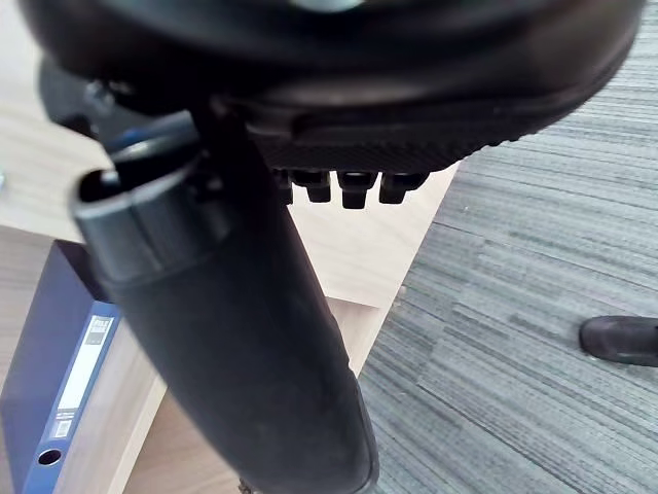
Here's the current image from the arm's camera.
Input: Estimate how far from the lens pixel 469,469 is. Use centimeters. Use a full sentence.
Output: Seen from the camera, pixel 469,469 lies at a depth of 54.1 centimeters.
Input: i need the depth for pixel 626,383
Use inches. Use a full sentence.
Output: Pixel 626,383 lies at roughly 17.8 inches from the camera.
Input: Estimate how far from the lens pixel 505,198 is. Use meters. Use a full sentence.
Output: In this image, the depth of pixel 505,198 is roughly 0.607 meters.
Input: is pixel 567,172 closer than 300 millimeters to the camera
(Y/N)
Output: N
